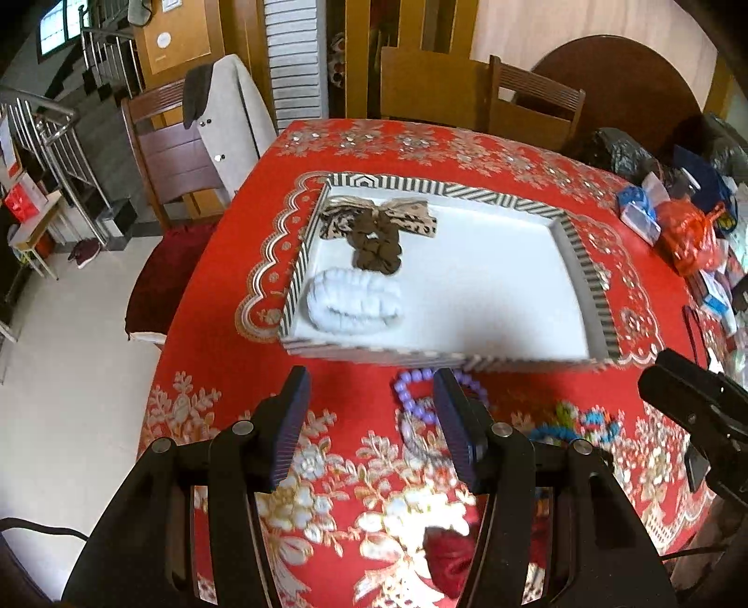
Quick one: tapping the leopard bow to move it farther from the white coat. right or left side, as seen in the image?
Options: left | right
left
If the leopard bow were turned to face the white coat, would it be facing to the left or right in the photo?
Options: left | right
left
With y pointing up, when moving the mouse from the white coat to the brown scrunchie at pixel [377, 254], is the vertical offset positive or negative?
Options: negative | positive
negative
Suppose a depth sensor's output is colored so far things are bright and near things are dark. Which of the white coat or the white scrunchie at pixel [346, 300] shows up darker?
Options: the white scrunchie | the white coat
the white scrunchie
